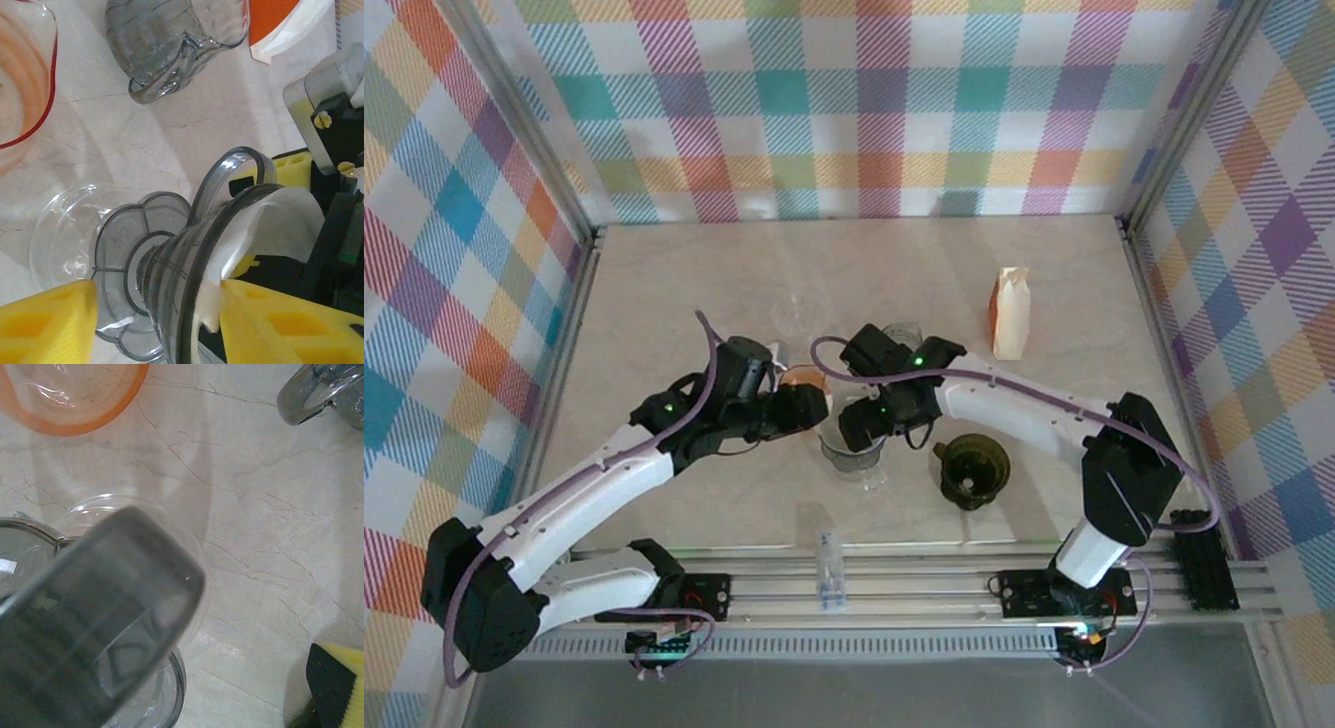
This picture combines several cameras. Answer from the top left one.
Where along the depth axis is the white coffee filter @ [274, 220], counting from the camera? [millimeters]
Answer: roughly 127 millimeters
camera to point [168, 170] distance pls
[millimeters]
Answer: roughly 315 millimeters
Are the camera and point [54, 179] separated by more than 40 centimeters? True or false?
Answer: false
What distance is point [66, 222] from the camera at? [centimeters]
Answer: roughly 23.8 centimeters
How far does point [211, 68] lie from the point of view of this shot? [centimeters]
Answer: roughly 36.3 centimeters
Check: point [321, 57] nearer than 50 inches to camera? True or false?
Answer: true
